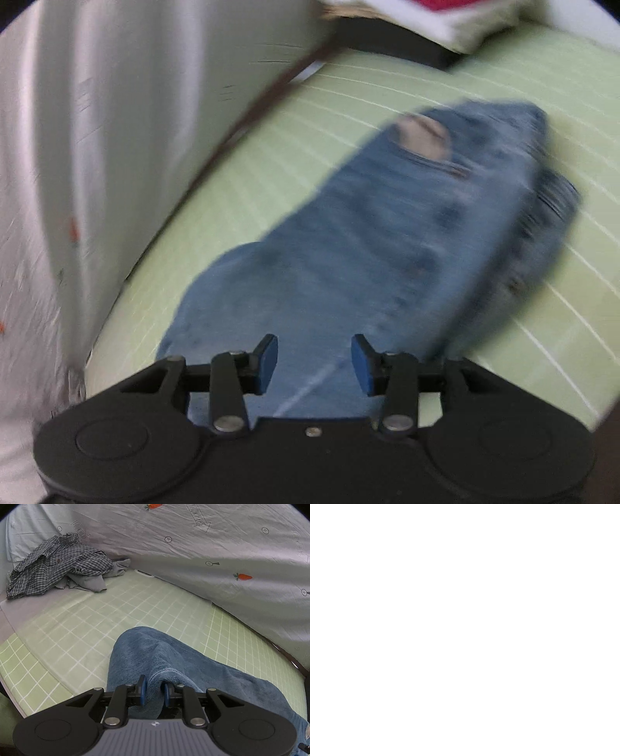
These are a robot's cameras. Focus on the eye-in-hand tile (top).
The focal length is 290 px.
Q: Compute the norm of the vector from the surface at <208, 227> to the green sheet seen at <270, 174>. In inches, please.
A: approx 5.3 in
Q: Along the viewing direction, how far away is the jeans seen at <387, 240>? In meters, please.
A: I'd say 0.222 m.
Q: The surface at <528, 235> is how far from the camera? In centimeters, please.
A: Somewhere near 15.5 cm.
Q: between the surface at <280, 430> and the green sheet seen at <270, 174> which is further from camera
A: Looks like the green sheet seen at <270, 174>.
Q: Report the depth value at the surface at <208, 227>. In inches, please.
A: About 17.2 in.
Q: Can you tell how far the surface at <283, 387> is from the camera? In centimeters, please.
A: It's 22.3 cm away.
